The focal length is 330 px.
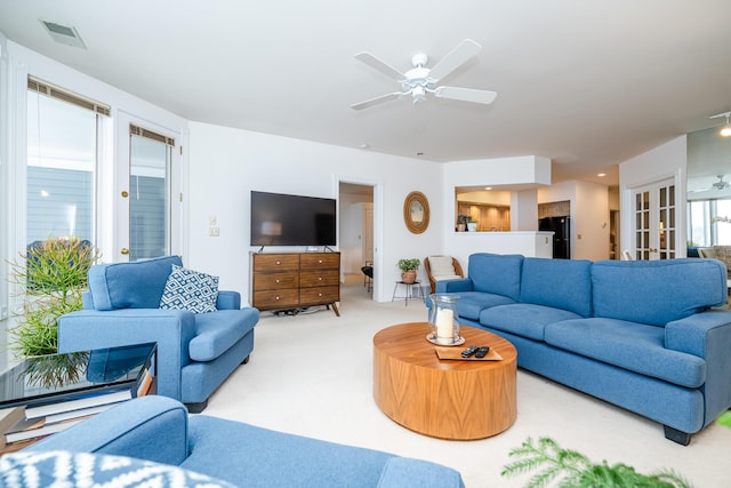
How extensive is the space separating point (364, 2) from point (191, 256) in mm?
3524

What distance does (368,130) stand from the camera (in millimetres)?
4422

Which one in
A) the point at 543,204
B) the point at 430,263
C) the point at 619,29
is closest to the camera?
the point at 619,29

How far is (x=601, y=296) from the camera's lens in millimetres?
2508

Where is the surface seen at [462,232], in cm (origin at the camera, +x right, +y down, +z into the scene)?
(184, -22, 618)

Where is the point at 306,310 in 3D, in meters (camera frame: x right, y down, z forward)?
(-0.89, 1.00, 4.91)

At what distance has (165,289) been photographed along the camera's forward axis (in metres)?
2.47

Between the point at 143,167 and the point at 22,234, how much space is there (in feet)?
4.58

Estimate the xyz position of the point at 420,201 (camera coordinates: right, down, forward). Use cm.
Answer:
(103, -79, 604)

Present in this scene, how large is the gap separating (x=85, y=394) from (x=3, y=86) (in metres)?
2.65

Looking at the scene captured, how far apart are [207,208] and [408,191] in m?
3.33

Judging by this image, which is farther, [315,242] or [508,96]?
[315,242]

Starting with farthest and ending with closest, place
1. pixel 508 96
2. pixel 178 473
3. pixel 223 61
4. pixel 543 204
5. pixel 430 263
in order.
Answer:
1. pixel 543 204
2. pixel 430 263
3. pixel 508 96
4. pixel 223 61
5. pixel 178 473

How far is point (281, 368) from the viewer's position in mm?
2652

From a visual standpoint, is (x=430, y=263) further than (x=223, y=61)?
Yes

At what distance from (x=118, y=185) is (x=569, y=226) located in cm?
884

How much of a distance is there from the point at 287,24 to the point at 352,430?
8.69 feet

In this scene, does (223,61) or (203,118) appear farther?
(203,118)

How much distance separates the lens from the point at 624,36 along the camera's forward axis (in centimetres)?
237

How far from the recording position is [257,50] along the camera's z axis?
8.54ft

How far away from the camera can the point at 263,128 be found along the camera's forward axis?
442cm

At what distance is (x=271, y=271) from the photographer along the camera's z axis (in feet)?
13.5

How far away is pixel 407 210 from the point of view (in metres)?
5.87
